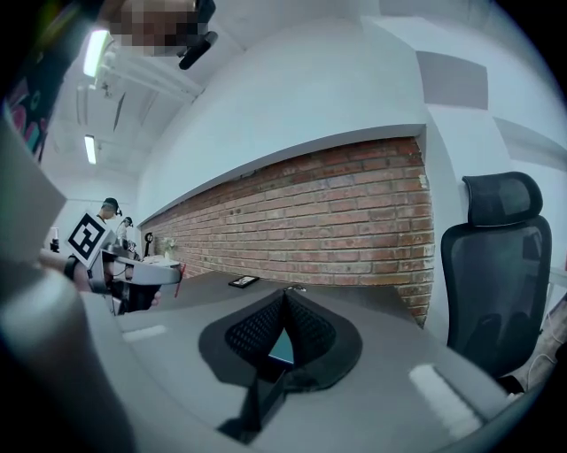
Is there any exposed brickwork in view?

Yes, a stretch of reddish brick runs behind the table.

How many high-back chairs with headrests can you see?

Just one

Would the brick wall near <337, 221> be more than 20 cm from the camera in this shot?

yep

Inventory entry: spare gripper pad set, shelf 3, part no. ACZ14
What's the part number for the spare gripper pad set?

The part number is ACZ14.

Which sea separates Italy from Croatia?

The Adriatic Sea separates Italy from Croatia.

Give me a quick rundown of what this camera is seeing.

It's a fisheye view over a grey tabletop, with black gripper jaws in the lower middle and a brick wall behind. A dark mesh chair with a headrest is on the right, and a device with a black-and-white square marker is on the left. A person in a dark cap is in the left background, under a white ceiling with tube lights.

